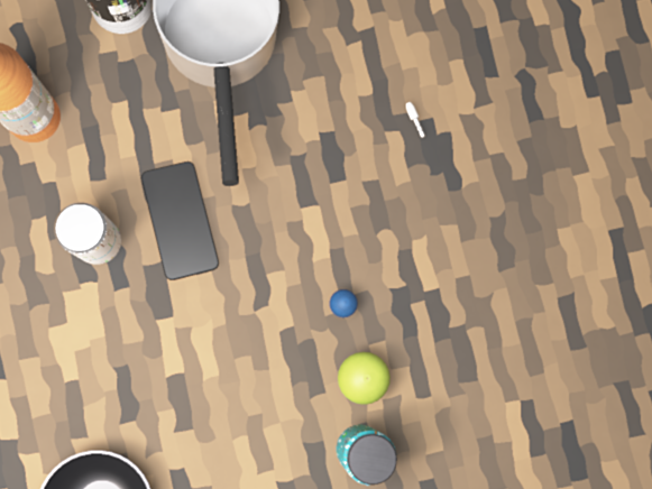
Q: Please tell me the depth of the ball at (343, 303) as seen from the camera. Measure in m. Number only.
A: 1.159
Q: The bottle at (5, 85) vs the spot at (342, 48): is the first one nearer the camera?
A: yes
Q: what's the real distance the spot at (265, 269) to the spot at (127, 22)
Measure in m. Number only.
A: 0.401
